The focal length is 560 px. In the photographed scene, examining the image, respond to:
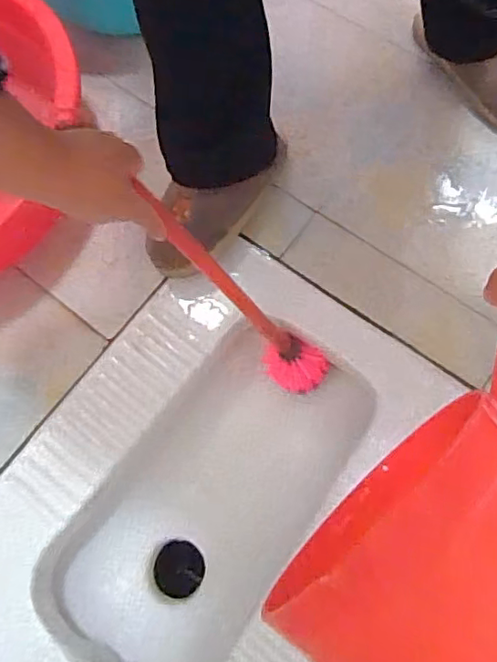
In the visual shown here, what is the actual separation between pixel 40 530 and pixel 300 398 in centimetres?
34.8

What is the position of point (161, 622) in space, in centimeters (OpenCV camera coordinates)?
(-10.7, 37.2, 79.0)

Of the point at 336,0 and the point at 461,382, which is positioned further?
the point at 336,0

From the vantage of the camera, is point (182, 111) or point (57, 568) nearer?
point (182, 111)

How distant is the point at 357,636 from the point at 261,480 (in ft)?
1.748

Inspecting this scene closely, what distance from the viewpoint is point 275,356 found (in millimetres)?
752

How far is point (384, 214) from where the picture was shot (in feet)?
2.416

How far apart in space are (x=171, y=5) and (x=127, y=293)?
348 millimetres

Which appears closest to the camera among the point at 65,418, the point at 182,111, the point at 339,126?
the point at 182,111

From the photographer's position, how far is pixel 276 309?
2.367 feet

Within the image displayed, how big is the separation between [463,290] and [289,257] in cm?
22.4

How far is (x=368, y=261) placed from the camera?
0.725m

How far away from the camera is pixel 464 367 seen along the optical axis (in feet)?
2.134

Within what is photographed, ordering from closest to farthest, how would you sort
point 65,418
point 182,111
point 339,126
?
point 182,111
point 65,418
point 339,126

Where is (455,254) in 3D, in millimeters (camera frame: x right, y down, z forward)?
(266, -100, 693)

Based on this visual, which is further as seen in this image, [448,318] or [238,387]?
[238,387]

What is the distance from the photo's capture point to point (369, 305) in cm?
71.2

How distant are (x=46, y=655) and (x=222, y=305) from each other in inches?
16.45

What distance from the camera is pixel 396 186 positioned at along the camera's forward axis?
74.4 centimetres

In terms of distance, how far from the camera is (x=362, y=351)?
0.699 m

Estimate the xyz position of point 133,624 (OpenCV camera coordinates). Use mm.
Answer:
(-142, 370, 784)

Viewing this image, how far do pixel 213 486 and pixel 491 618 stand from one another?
56.0cm

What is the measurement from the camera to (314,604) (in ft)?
0.863
